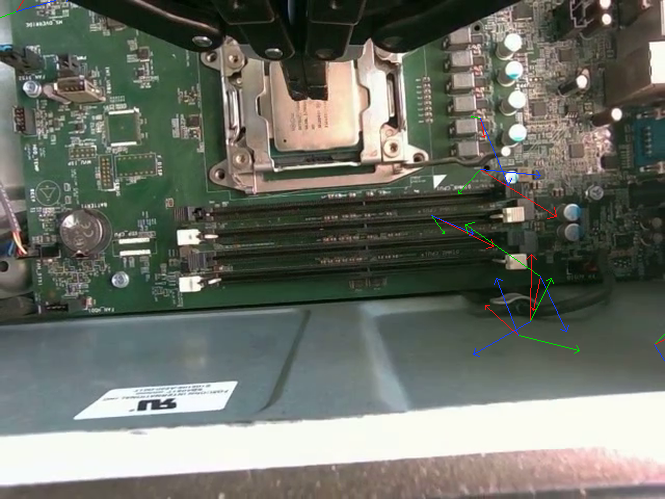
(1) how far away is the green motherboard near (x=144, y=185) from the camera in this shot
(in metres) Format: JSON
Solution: {"estimate_m": 0.195}
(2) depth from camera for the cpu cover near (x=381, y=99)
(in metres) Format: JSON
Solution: {"estimate_m": 0.185}
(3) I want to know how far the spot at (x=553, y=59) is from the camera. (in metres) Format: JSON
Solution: {"estimate_m": 0.191}
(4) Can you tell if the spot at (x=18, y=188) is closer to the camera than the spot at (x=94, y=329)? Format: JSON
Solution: {"estimate": false}
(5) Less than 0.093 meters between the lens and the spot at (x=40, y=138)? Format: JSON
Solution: {"estimate": false}
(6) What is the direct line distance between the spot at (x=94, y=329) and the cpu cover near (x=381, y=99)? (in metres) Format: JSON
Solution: {"estimate_m": 0.163}
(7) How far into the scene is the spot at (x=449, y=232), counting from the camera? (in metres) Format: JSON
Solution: {"estimate_m": 0.192}
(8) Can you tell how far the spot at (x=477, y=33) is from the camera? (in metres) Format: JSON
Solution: {"estimate_m": 0.191}
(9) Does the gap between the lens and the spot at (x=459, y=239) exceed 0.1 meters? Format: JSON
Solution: {"estimate": true}
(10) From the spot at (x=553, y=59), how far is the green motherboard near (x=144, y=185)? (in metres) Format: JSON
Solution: {"estimate_m": 0.202}
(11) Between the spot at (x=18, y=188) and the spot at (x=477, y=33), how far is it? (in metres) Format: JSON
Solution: {"estimate_m": 0.242}
